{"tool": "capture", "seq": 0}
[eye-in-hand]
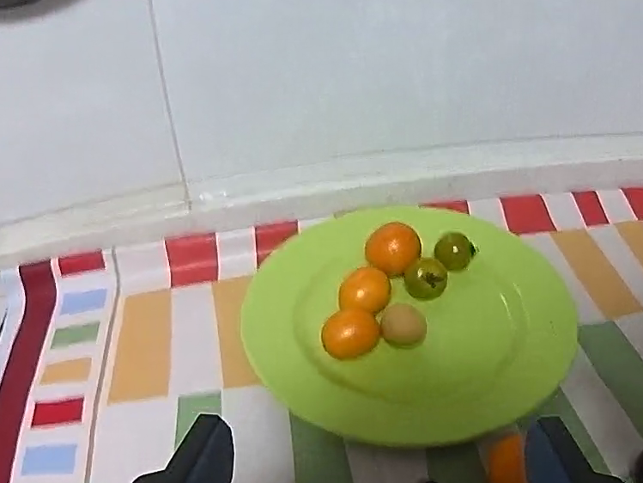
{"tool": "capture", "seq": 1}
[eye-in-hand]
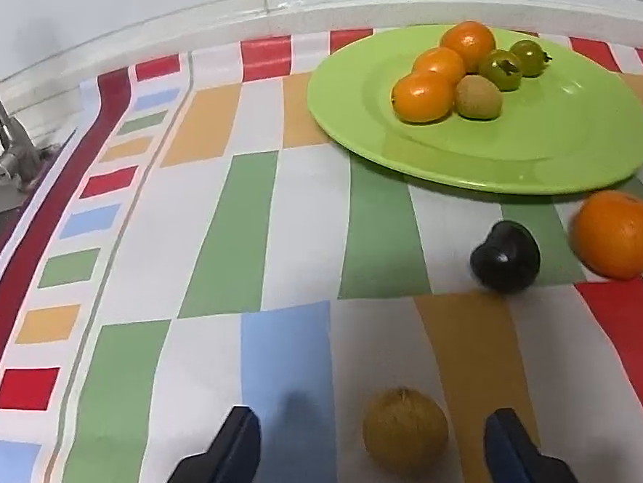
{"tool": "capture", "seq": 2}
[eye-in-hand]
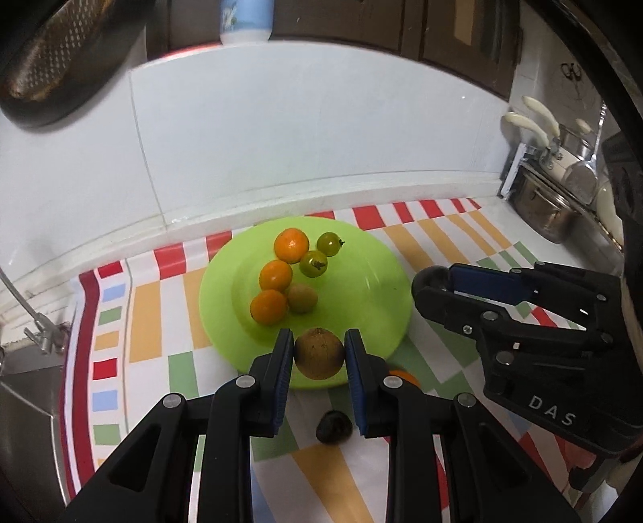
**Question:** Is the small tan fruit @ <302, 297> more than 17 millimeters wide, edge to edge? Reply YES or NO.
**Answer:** YES

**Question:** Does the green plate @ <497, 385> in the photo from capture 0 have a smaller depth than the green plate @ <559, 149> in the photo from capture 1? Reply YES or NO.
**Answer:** NO

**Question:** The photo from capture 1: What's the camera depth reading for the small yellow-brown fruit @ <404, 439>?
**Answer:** 123 millimeters

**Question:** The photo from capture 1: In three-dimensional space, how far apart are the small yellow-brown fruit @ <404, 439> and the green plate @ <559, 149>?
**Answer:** 189 millimeters

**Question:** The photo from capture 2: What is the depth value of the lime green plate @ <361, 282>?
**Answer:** 269 millimeters

